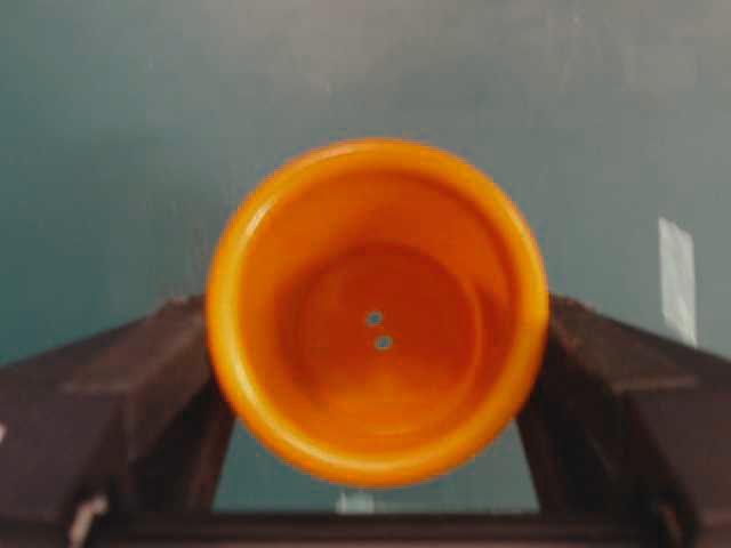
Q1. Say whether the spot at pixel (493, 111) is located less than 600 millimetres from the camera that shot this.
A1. yes

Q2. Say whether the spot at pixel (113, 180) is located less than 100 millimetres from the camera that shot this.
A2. no

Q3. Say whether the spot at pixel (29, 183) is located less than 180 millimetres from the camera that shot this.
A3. no

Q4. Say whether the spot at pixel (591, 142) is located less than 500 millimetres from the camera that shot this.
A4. yes

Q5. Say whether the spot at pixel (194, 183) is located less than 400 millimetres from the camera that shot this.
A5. yes

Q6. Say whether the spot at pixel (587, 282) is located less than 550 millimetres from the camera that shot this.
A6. yes

